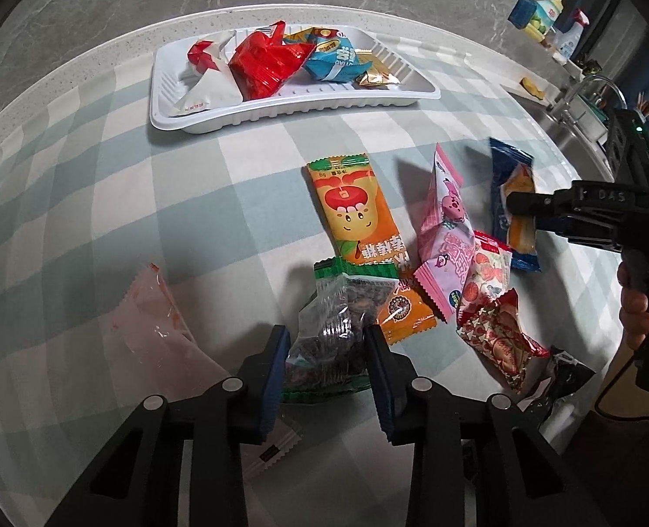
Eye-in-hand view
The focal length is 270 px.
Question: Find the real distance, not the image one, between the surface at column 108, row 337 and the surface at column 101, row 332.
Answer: 0.006 m

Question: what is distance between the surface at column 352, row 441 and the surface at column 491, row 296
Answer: 0.125 m

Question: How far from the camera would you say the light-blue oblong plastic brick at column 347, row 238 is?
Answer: Not in this picture

